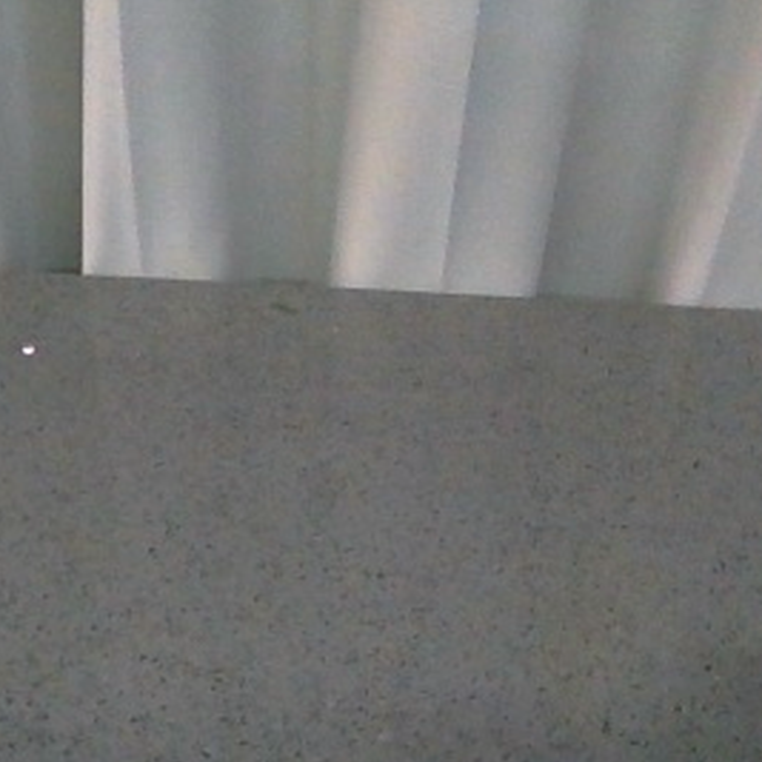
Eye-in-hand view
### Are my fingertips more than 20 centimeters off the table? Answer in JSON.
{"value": true}

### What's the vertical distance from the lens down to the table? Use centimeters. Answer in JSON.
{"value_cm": 32.7}

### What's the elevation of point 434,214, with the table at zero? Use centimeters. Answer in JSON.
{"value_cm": 5.4}

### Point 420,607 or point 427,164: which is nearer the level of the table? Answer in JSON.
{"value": "point 420,607"}

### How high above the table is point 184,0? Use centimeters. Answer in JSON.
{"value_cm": 17.4}

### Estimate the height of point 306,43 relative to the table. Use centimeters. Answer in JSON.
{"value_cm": 14.2}

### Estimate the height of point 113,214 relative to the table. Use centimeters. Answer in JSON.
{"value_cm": 4.5}

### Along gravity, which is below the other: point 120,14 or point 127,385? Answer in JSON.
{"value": "point 127,385"}

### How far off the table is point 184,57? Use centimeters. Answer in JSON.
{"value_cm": 14.3}

